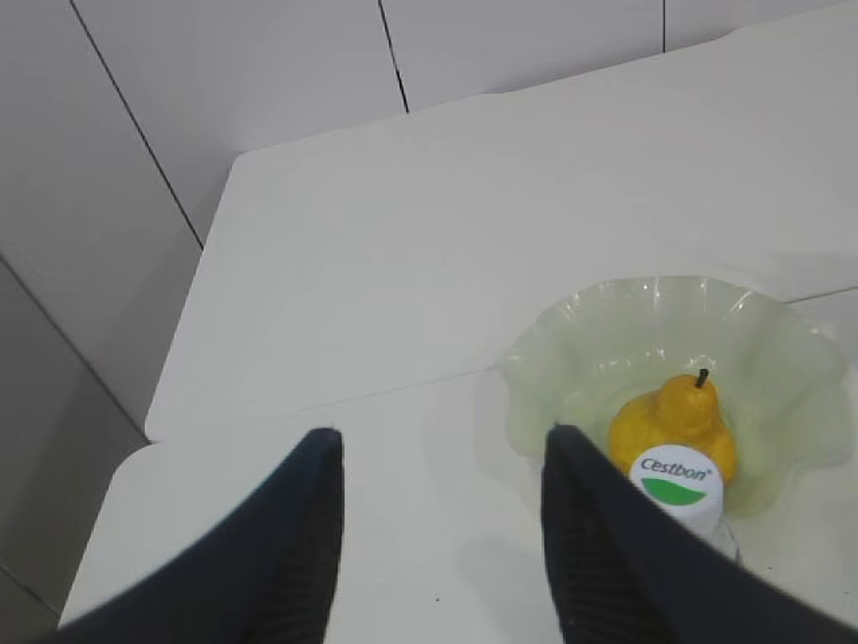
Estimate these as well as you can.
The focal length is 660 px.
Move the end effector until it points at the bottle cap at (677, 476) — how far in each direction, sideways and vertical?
Right 3.4 inches, down 2.9 inches

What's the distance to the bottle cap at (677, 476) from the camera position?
Approximately 9.4 inches

